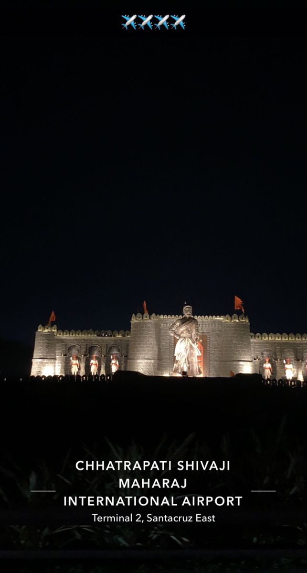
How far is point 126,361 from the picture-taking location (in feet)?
102

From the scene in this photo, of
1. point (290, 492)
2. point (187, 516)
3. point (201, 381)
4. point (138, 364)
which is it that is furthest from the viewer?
point (138, 364)

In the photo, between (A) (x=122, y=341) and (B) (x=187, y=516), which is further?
(A) (x=122, y=341)

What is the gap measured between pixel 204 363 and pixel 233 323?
326cm

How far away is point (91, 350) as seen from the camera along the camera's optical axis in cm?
3134

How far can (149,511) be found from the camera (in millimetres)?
4582

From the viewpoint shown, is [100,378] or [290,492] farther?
[100,378]

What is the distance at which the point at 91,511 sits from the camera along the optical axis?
4605mm

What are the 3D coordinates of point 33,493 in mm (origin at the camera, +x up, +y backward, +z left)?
(-2339, -5113, 1351)

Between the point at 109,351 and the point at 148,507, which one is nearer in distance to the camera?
the point at 148,507

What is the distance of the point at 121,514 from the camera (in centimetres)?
455

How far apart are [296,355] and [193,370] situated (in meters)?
14.0

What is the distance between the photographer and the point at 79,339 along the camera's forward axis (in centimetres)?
3141

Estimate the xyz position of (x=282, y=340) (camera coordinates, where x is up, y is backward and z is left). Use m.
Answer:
(-3.69, -31.17, -8.89)

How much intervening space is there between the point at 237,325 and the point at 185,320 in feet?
36.5

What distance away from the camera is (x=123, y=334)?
31.4m

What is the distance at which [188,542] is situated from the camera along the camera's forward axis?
4.93 metres

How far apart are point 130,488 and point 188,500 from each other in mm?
699

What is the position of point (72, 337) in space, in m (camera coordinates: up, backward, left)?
(-3.53, -31.47, 5.63)

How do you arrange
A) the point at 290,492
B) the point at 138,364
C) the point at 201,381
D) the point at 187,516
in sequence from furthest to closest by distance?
1. the point at 138,364
2. the point at 201,381
3. the point at 290,492
4. the point at 187,516

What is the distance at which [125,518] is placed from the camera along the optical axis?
457cm

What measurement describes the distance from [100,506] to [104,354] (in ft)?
88.1

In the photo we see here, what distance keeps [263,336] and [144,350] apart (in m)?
8.57
